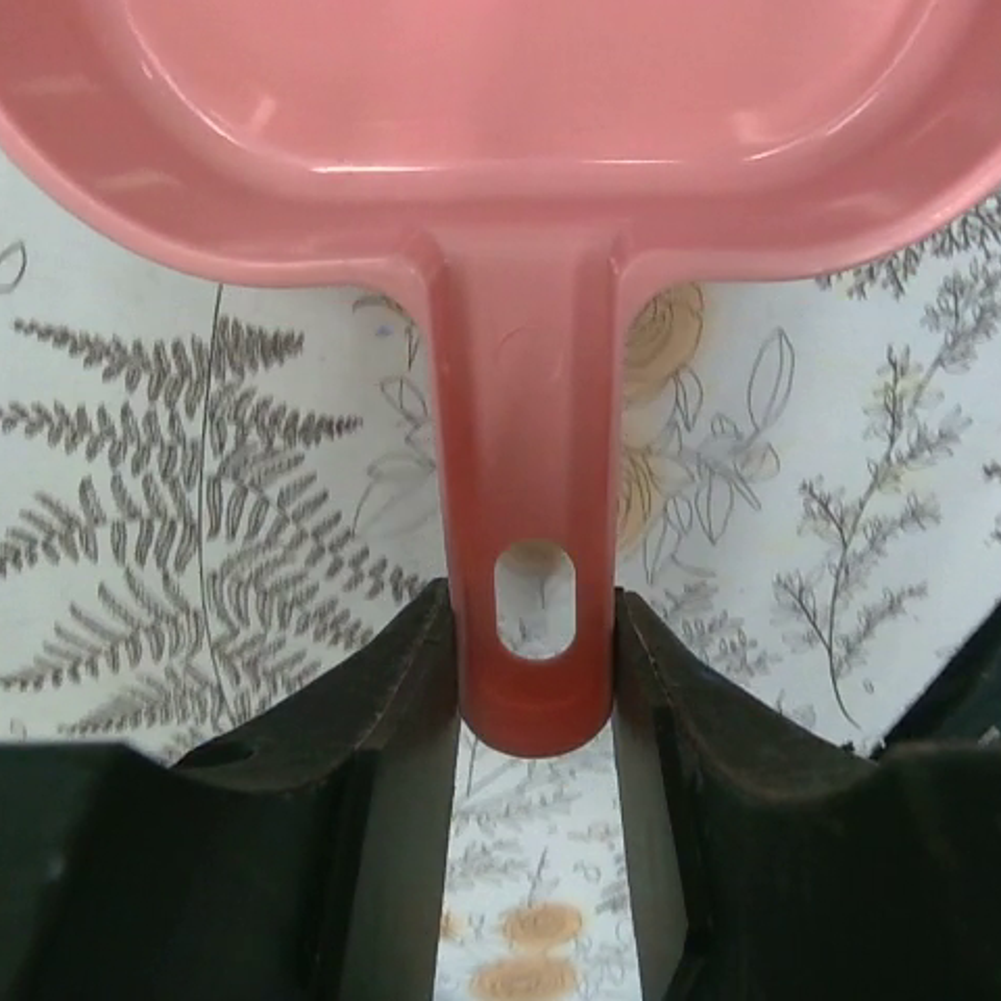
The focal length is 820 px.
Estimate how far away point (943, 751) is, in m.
0.04
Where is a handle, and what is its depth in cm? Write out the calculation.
Pixel: (526, 343)
Endpoints: (443, 494), (616, 494)
Size in pixels = 616 - 443 = 173 px
Actual size ≈ 2.5 cm
Distance = focal length · actual size / size in pixels = 820 · 2.5 / 173 = 11.8 cm
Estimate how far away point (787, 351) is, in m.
0.15
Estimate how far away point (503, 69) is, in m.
0.12
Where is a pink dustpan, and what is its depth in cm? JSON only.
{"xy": [507, 165], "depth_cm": 12.5}
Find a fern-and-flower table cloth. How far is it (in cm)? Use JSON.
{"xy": [860, 447], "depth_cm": 16.9}
